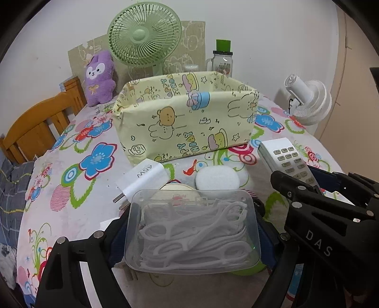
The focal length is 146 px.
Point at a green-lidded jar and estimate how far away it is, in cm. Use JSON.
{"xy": [222, 59], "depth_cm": 39.9}
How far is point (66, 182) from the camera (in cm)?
19.5
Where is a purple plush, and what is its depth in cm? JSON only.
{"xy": [99, 76], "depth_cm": 37.7}
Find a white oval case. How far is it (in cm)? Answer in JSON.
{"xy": [216, 180], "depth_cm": 17.2}
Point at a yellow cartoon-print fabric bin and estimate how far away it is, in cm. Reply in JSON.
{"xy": [187, 118], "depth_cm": 17.0}
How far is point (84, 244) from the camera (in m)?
0.058
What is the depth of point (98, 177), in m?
0.202
